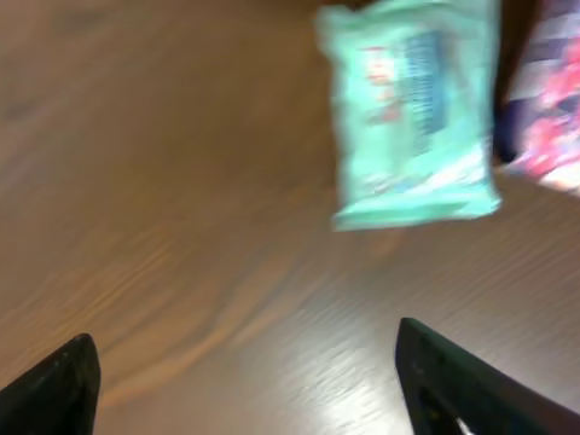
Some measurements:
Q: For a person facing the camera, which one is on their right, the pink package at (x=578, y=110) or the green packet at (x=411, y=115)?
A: The green packet
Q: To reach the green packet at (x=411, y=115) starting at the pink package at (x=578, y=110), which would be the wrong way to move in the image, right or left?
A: Right
